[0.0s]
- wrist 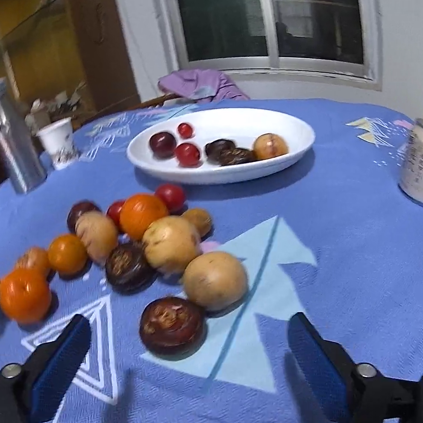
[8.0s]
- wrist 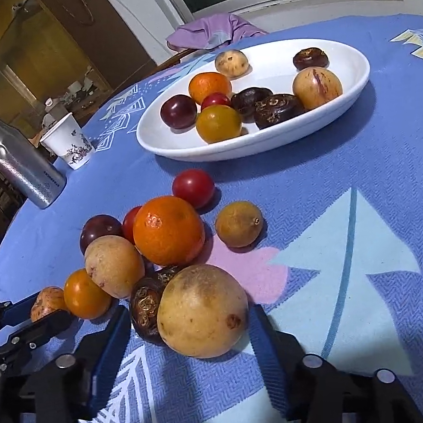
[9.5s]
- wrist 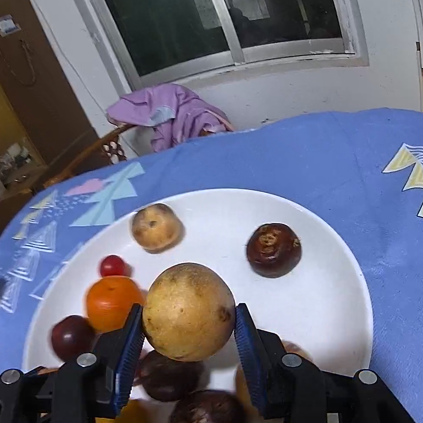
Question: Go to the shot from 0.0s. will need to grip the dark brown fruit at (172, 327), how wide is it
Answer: About 0.040 m.

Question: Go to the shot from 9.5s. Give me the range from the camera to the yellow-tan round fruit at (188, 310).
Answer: About 0.102 m.

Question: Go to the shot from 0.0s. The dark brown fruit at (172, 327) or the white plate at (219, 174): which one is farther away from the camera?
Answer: The white plate.

